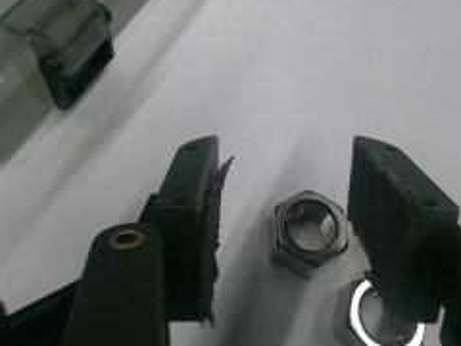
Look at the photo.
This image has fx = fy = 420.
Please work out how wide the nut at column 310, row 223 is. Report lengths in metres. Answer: Probably around 0.021 metres.
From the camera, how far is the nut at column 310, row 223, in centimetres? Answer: I'd estimate 12.5 centimetres.
